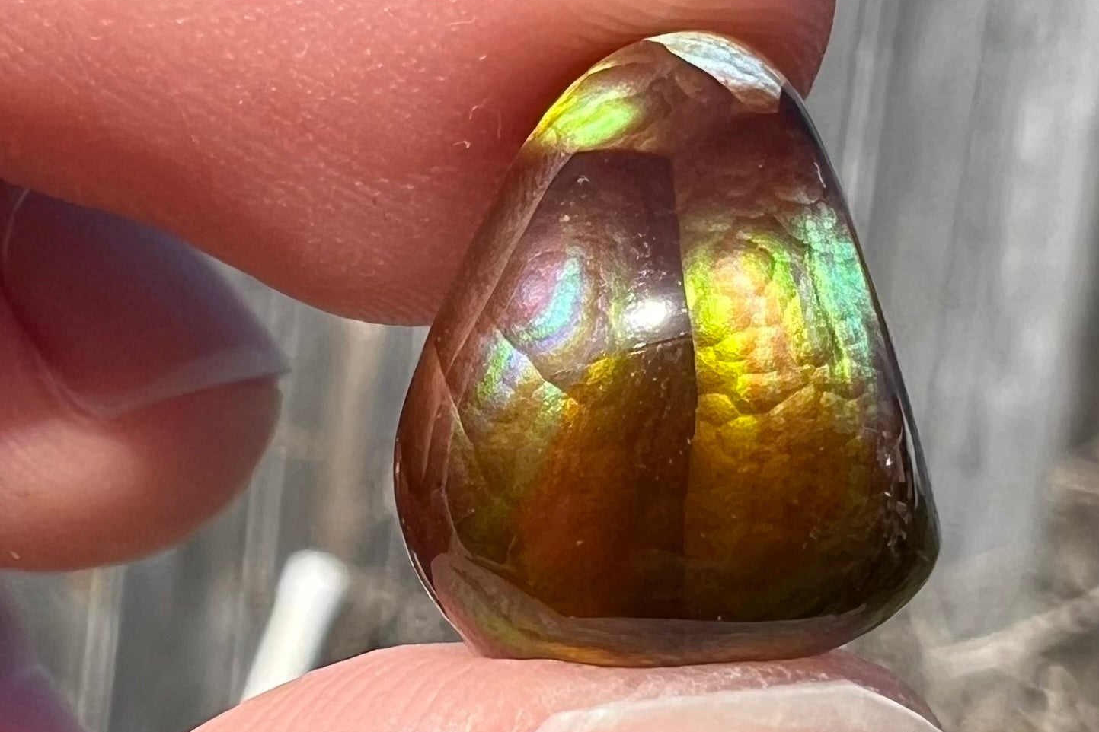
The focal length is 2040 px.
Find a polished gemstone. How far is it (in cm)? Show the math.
Position in the image: (667, 388)
Edge pixels: (651, 663), (682, 33)
Apparent span = √((682 − 651)² + (663 − 33)²) = 631 px
Physical span ≈ 1.7 cm
Depth = focal length × physical span ÷ apparent span = 2040 × 1.7 ÷ 631 = 5.5 cm
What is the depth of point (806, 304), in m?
0.06
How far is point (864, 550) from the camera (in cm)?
5.5
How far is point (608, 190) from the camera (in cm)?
5.5
